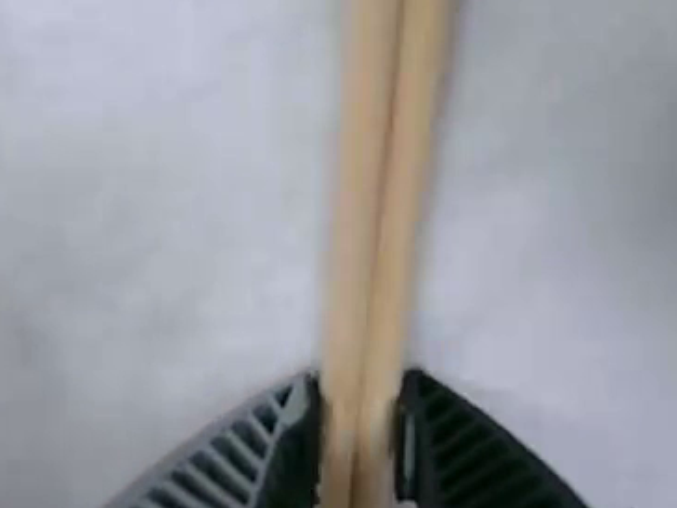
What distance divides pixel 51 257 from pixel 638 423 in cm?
9.7

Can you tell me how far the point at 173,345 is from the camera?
129 mm

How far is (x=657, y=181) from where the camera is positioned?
117mm

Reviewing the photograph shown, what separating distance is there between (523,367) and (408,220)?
3.4 centimetres

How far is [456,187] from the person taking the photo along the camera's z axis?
0.387 ft

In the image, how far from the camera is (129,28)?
0.105 meters

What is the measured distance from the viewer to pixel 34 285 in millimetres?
122

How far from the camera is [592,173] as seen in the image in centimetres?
11.7

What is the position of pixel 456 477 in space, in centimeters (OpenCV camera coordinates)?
(1.5, 2.9, 10.8)

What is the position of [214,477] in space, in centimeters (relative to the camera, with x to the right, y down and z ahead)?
(-1.5, 2.8, 10.6)

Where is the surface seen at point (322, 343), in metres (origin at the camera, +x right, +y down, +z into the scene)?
(-0.002, 0.014, 0.129)

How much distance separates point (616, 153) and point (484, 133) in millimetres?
18

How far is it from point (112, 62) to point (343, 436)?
66mm

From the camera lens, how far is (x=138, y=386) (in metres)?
0.132

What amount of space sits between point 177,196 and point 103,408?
3.9 centimetres

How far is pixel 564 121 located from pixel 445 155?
0.016 metres

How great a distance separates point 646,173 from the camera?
0.383 feet

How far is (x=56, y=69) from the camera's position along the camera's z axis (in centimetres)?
10.7
